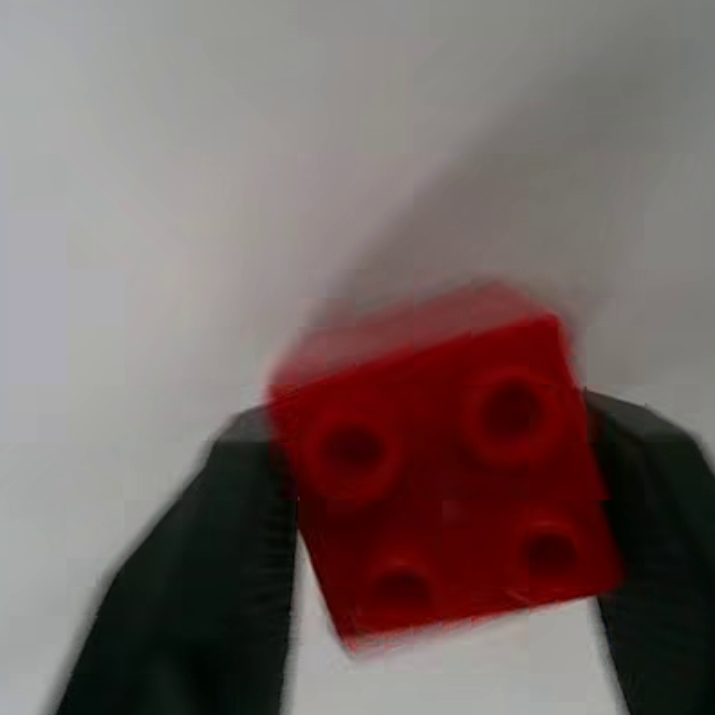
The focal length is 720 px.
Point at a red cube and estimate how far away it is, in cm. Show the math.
Position in the image: (432, 417)
Edge pixels: (299, 501), (586, 427)
Size in pixels = √((586 − 299)² + (501 − 427)²) = 296 px
Real size ≈ 3.3 cm
Distance = focal length × real size / size in pixels = 720 × 3.3 / 296 = 8.0 cm
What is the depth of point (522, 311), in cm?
8.1
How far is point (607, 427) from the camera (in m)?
0.081
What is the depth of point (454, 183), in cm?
10.1
